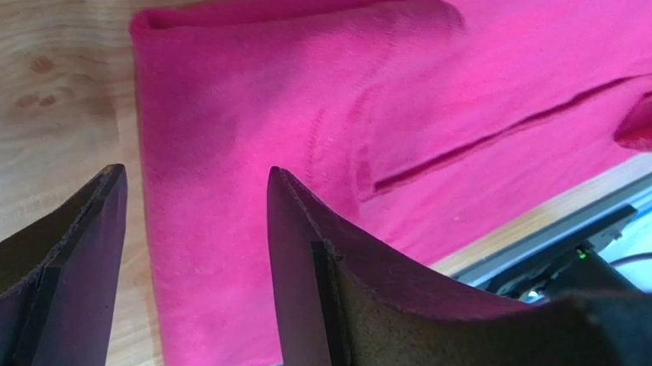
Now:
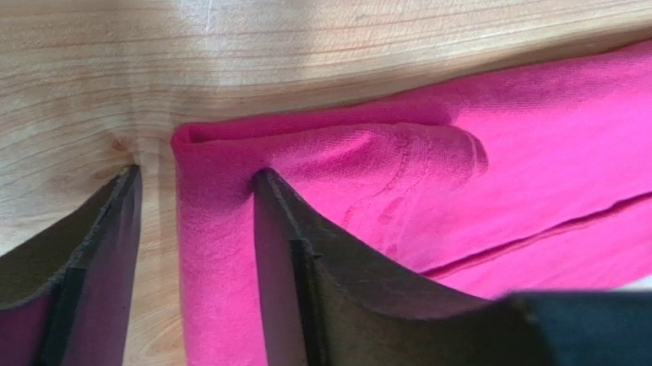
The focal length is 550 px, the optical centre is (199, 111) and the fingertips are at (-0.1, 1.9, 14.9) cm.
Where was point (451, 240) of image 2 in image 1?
[421, 139]
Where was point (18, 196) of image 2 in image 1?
out of view
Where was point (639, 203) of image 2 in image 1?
[597, 95]
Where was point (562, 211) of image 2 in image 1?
[525, 105]
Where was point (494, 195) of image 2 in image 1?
[462, 87]
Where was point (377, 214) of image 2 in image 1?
[347, 110]
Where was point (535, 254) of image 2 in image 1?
[500, 152]
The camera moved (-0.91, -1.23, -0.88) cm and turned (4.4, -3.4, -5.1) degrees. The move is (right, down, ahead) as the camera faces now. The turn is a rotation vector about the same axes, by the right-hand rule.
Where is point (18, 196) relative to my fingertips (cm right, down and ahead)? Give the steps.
Same point in image 1: out of view, so can't triangulate
Depth by eye ≈ 14.1 cm
Right of the camera = (x − centre x) × depth ÷ focal length = (18 − 199) × 14.1 ÷ 550 = -4.6 cm
Down from the camera = (y − centre y) × depth ÷ focal length = (196 − 111) × 14.1 ÷ 550 = 2.2 cm
Offset = (right, down, depth) − fingertips = (-4.6, 2.2, 14.1) − (-0.1, 1.9, 14.9) = (-4.5, 0.3, -0.8) cm
If I closed now, would that point be between the fingertips? maybe
